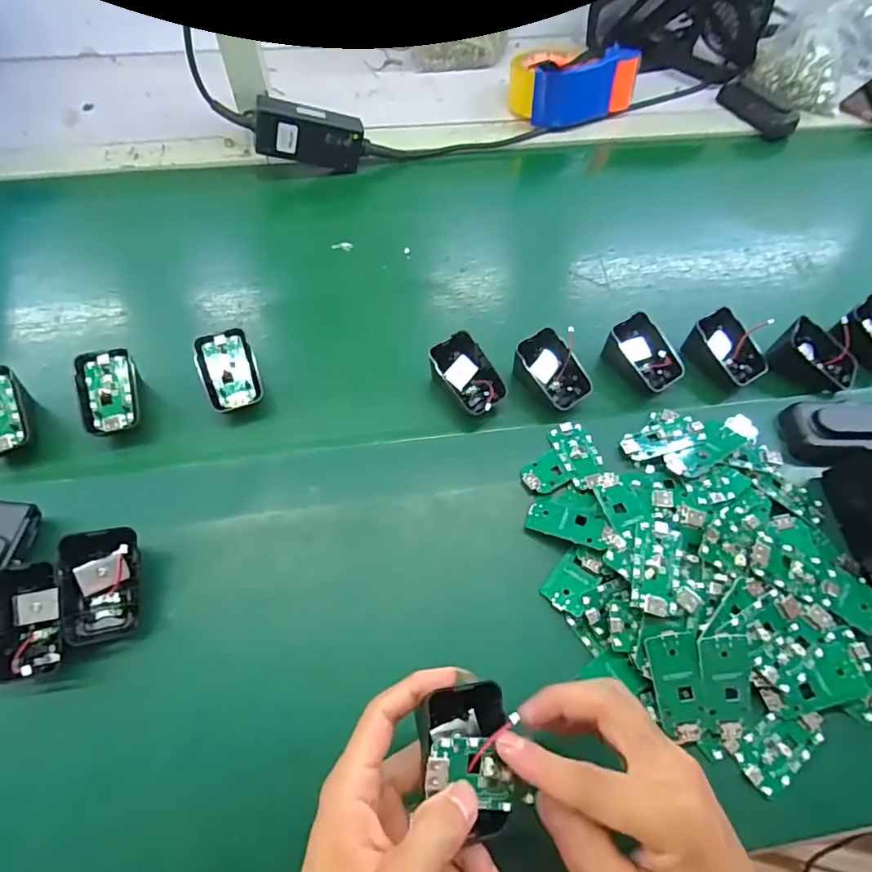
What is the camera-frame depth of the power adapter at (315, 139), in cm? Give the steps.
Opposite edges: (254, 122), (364, 149)
Actual size across the line of sight ~ 12.7 cm
Apparent size = sqrt((364 - 254)**2 + (149 - 122)**2) = 113 px
Focal length ~ 510 px
Depth = focal length * actual size / apparent size = 510 * 12.7 / 113 = 57.3 cm
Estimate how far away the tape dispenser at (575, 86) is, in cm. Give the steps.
Opposite edges: (508, 89), (636, 83)
Actual size across the line of sight ~ 16.4 cm
Apparent size = sqrt((636 - 508)**2 + (89 - 83)**2) = 128 px
Depth = focal length * actual size / apparent size = 510 * 16.4 / 128 = 65.3 cm
